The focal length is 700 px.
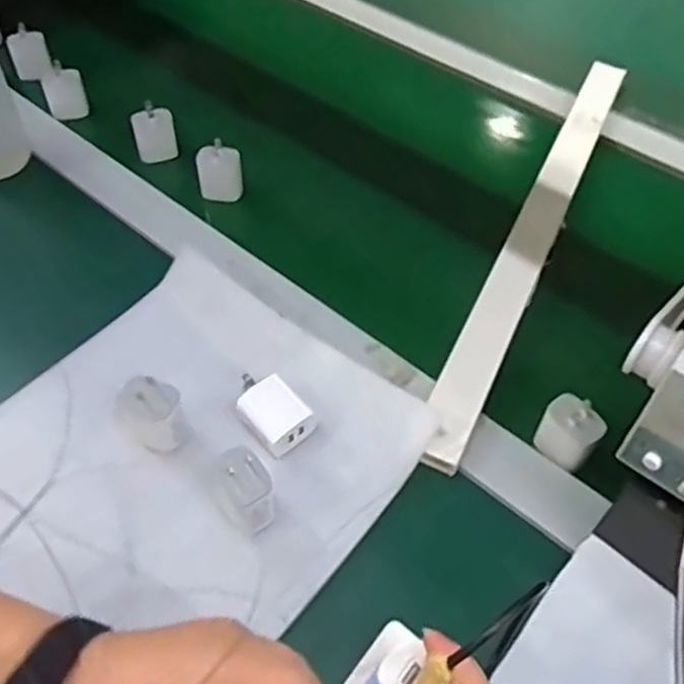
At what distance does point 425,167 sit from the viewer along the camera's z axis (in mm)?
729

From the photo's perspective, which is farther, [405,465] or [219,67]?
[219,67]

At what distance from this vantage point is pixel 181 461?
0.52m

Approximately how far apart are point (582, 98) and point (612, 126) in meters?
0.05

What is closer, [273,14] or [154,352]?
[154,352]

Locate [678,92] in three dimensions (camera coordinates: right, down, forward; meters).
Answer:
(0.563, -0.419, 1.134)

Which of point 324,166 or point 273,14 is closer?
point 324,166

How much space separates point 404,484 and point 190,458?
0.16m

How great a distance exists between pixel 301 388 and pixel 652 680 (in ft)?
0.95

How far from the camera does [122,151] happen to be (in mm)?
748

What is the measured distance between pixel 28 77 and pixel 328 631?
27.96 inches

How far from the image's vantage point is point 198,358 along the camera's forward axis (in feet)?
1.79

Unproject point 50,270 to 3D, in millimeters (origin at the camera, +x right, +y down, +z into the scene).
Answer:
(-266, -67, 634)

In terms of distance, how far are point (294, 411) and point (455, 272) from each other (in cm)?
34.2

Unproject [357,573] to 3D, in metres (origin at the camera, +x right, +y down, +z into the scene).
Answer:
(0.010, 0.150, 0.475)

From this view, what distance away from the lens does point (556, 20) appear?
112.3cm

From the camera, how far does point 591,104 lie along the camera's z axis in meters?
0.77

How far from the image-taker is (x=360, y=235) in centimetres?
75.2

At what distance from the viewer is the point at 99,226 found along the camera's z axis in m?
0.65

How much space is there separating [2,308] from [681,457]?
55.3 cm

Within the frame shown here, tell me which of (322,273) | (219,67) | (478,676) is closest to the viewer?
(478,676)

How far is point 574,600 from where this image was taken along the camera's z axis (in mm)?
454

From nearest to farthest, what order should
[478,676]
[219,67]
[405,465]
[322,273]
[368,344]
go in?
[478,676], [405,465], [368,344], [322,273], [219,67]
